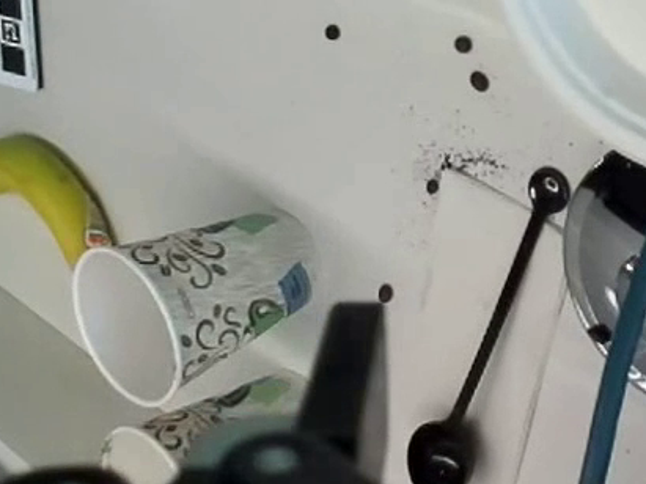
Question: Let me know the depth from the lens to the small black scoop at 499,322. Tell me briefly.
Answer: The depth is 22.4 in.

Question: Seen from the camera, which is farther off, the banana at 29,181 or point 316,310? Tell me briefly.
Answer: I think the banana at 29,181.

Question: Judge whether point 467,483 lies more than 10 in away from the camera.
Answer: yes

